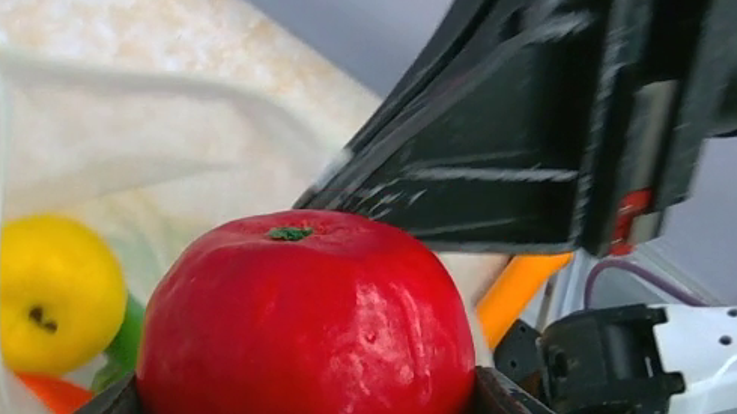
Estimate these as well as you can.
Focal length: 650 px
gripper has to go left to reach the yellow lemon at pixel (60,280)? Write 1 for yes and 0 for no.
1

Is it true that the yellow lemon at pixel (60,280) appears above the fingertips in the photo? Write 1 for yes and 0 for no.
1

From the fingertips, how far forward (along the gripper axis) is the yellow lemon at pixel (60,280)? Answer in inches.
4.2

